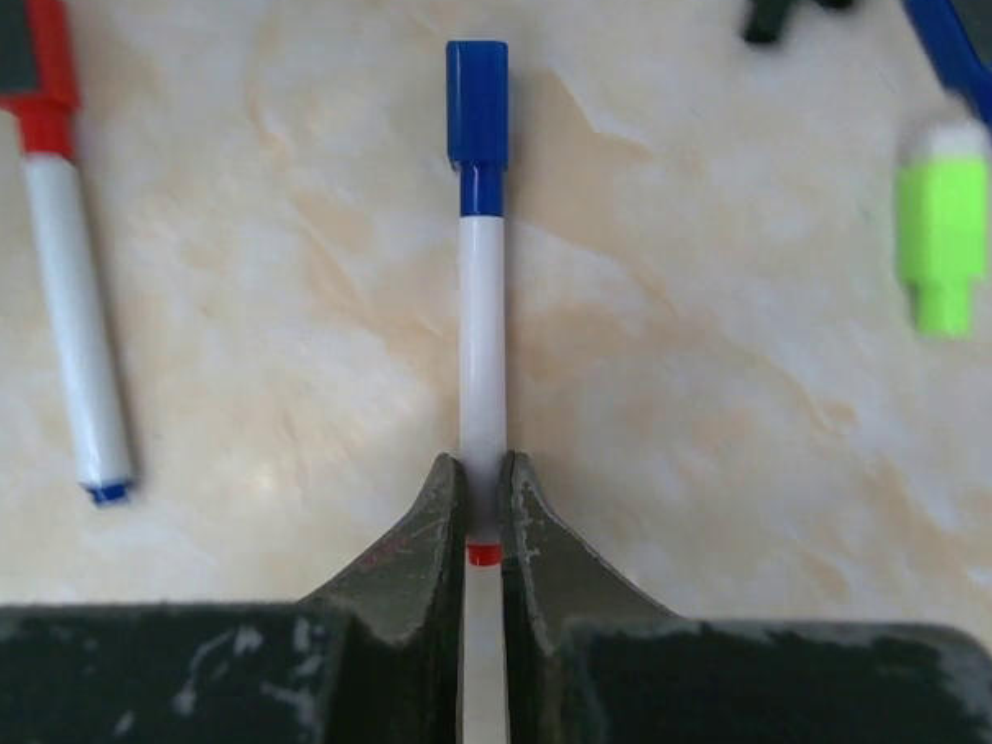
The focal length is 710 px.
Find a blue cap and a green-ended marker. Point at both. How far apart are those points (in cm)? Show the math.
Blue cap: pixel (476, 58), depth ≈ 13.3 cm
Green-ended marker: pixel (945, 176), depth ≈ 13.7 cm
Difference across the image ≈ 9.4 cm
Depth difference = 13.7 − 13.3 = 0.4 cm
Distance = √(difference across the image² + depth difference²) = √(9.4² + 0.4²) = 9.4 cm
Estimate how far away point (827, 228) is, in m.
0.149
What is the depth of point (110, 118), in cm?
14.9
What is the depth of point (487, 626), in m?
0.155
